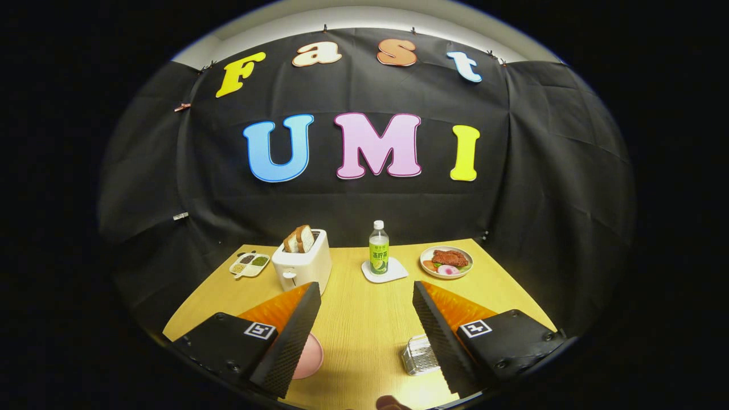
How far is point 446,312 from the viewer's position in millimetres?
90

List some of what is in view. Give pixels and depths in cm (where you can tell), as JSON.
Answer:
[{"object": "pink plate", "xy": [310, 357]}, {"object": "wire holder", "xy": [420, 355]}, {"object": "white toaster", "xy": [303, 265], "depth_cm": 43.6}, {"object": "divided dish", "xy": [249, 264], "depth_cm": 63.2}, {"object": "green-labelled bottle", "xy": [379, 248], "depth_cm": 54.4}, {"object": "food plate", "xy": [446, 262], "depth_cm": 58.2}]

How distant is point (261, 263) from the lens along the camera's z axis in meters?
0.647

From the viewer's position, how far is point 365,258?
0.724 m

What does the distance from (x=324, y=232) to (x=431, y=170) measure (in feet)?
1.666

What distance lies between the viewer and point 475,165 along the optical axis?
2.381ft

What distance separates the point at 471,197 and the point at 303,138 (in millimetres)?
793

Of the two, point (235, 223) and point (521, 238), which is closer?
point (521, 238)

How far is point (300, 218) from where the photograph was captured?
2.596ft

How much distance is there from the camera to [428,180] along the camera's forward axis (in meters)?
0.744

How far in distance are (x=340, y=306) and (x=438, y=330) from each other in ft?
1.514

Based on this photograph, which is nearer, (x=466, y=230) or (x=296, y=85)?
(x=296, y=85)

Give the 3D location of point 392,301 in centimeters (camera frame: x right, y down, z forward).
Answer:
(6.2, 28.9, 47.1)

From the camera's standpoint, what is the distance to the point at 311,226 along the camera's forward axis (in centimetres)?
80.6

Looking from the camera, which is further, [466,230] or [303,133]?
[466,230]

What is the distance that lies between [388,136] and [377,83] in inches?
10.89

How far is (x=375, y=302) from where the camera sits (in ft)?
1.549

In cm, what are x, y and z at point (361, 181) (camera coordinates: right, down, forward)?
(-3.2, -14.3, 73.6)
